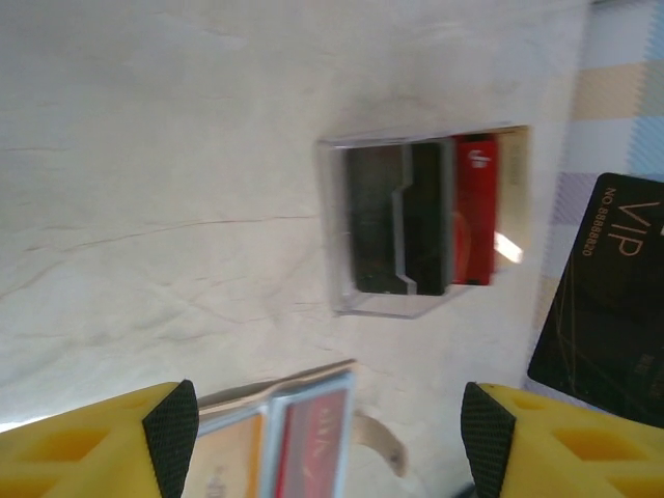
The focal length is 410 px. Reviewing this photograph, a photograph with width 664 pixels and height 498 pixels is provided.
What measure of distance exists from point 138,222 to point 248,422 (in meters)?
0.112

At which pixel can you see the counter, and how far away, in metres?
(156, 208), 0.161 metres

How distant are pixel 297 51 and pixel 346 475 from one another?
0.907ft

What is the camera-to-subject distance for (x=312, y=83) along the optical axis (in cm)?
21.4

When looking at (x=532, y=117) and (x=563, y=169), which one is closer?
(x=532, y=117)

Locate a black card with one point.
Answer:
(607, 301)

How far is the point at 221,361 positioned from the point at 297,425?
6.4 cm

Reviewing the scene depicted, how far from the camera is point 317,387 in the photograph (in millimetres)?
239

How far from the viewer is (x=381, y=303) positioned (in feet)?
0.959

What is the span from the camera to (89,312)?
148 millimetres

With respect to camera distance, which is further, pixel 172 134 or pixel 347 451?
pixel 347 451

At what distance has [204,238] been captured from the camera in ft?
0.588

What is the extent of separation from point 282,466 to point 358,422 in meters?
0.084

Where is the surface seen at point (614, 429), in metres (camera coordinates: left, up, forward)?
(-0.048, -0.030, 0.067)

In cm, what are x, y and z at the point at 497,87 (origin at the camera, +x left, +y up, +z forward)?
(-16.7, 15.9, 39.5)

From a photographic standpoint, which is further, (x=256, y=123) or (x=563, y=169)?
(x=563, y=169)

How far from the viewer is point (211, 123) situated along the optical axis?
0.174 m

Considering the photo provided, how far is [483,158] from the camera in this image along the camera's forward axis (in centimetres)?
23.5

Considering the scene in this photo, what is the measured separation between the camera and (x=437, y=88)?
30.9 cm
